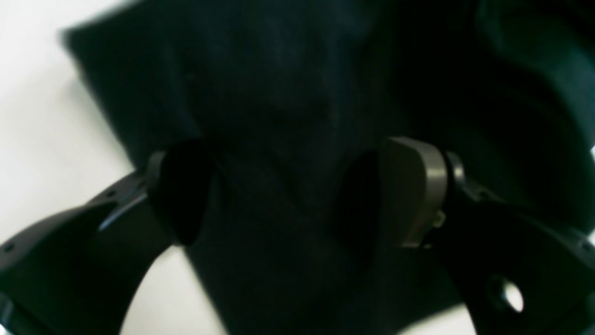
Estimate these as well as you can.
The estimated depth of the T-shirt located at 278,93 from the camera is 4.6 inches.
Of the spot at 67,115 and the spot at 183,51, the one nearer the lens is the spot at 183,51.
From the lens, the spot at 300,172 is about 4.9 inches away.
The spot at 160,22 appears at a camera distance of 4.4 inches.
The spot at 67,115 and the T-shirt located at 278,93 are 4.7 inches apart.
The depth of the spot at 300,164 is 4.8 inches.
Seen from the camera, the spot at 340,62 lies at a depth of 4.7 inches.
